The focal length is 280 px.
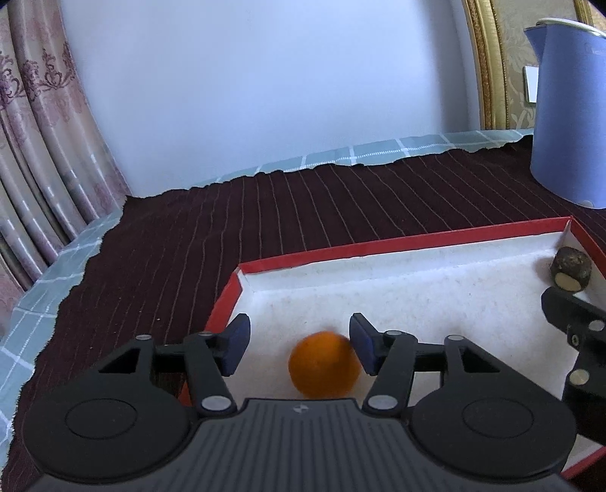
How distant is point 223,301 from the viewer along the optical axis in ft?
0.702

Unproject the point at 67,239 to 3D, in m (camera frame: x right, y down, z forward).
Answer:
(-0.788, -0.042, 0.719)

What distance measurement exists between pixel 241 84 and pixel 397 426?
2.707ft

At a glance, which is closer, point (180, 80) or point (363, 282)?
point (363, 282)

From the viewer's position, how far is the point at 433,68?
0.547 meters

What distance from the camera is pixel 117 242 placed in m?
0.453

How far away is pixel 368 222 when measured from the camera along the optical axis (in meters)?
0.302

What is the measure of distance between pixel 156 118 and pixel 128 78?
189mm

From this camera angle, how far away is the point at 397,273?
0.224 metres

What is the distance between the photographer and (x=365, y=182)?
1.223ft

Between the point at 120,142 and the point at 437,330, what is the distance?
1.123m

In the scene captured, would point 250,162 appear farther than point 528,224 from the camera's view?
Yes

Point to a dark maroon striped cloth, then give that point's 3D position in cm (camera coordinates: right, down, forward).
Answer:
(265, 227), at (-4.4, -3.0, 34.8)

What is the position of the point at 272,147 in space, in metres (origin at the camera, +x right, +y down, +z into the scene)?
(-0.084, -0.306, 0.790)

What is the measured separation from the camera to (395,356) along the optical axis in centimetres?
8.4

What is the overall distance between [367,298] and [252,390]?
0.367 feet

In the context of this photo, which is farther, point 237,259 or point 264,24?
point 264,24

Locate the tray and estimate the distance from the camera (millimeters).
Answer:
(401, 242), 213 millimeters

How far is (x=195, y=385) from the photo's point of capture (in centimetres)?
6.7
